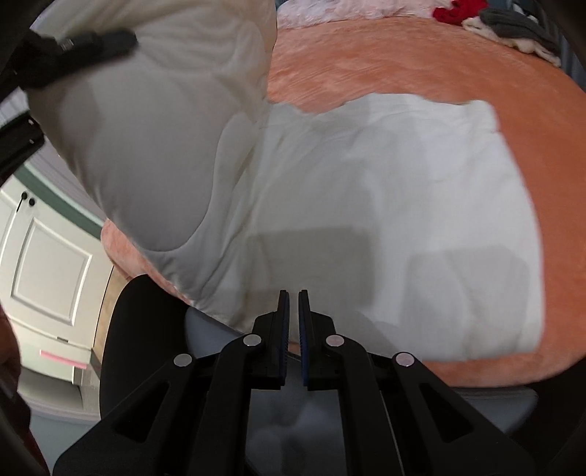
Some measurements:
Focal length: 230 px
How far does the surface at 438,70 lie from the point of view of this shot, in cm?
29.6 cm

How far does the surface at 322,62 lie from the point of view of this shot, in cm?
45.4 cm

How far does the surface at 326,89 lie from the point of view of this shot, in cm?
36.3 cm

